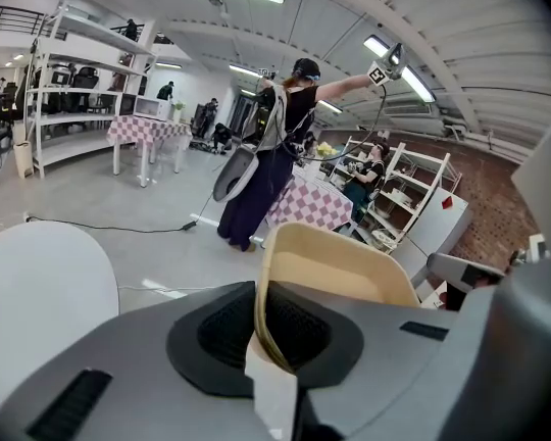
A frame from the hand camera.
the spot at pixel (398, 198) or the spot at pixel (371, 117) in front	The spot at pixel (398, 198).
depth diff the spot at pixel (389, 213) - the spot at pixel (167, 206)	1.25 m.
depth reading for the spot at pixel (135, 106)	1.02 m.
